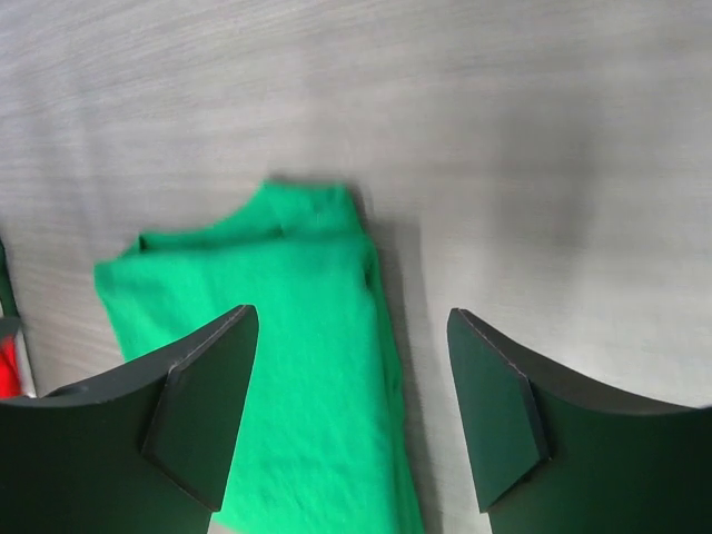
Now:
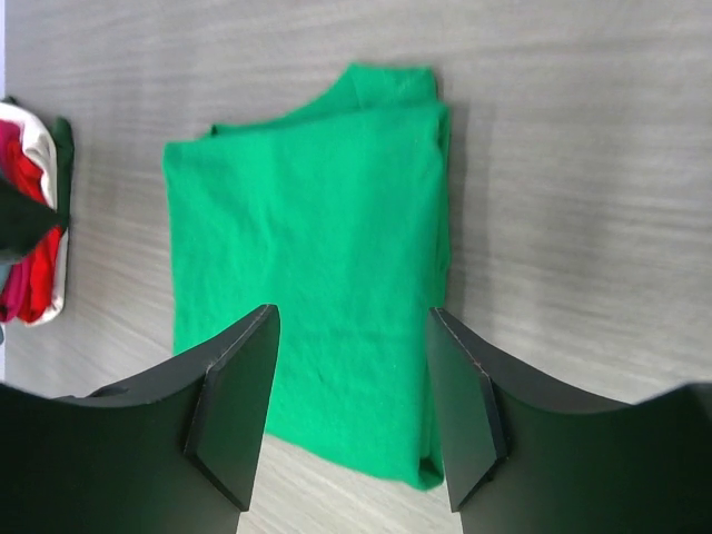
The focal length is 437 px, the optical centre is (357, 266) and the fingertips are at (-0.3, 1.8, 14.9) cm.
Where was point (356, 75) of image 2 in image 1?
[272, 197]
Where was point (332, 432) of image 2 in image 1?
out of view
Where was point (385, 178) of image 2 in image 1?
[321, 312]
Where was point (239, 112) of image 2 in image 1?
[163, 220]
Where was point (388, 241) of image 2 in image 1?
[337, 376]
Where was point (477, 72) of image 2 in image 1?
[395, 190]
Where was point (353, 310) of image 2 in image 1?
[317, 440]
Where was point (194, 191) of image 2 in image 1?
[135, 313]
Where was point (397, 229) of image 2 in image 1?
[343, 365]
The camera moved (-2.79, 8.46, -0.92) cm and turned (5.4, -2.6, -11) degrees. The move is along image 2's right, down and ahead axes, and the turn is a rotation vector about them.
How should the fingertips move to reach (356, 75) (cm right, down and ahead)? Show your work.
Match in image 1: (272, 197)
Lens distortion: small
Corrected for the turn = (272, 197) rotated by (-5.4, 2.6, 11) degrees = (304, 226)
Disparity in y = 226 - 75 = 151 px
Pixels from centre = 226 - 266 = -40 px
Depth = (focal length * move down - pixels from centre * move ahead) / disparity = (437 * 8.46 - (-40) * (-0.92)) / 151 = (3697.02 - 36.8) / 151 = 3660.22 / 151 = 24.2 cm
Right of the camera = (x - centre x) * depth / focal length = (356 - 357) * 24.2 / 437 = -0.1 cm
Down from the camera = (y - centre y) * depth / focal length = (75 - 266) * 24.2 / 437 = -10.6 cm
Offset = (right, down, depth) - fingertips = (-0.1, -10.6, 24.2) - (-0.3, 1.8, 14.9) = (0.2, -12.4, 9.3) cm
Between the fingers? no
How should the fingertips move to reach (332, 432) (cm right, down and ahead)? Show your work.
Match in image 1: out of view, so can't triangulate
Depth by eye: about 23.2 cm
Right of the camera = (x - centre x) * depth / focal length = (332 - 357) * 23.2 / 437 = -1.3 cm
Down from the camera = (y - centre y) * depth / focal length = (432 - 266) * 23.2 / 437 = 8.8 cm
Offset = (right, down, depth) - fingertips = (-1.3, 8.8, 23.2) - (-0.3, 1.8, 14.9) = (-1.0, 7.0, 8.3) cm
Between the fingers? no
